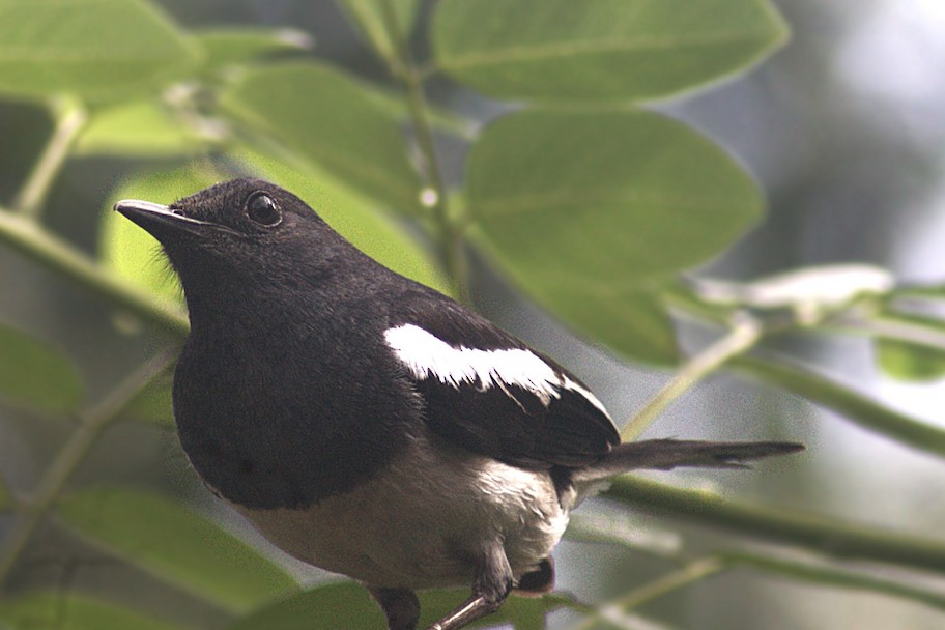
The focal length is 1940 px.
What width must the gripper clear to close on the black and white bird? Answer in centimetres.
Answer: Approximately 6.3 cm.
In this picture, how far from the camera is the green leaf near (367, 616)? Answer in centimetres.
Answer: Approximately 42.5 cm.
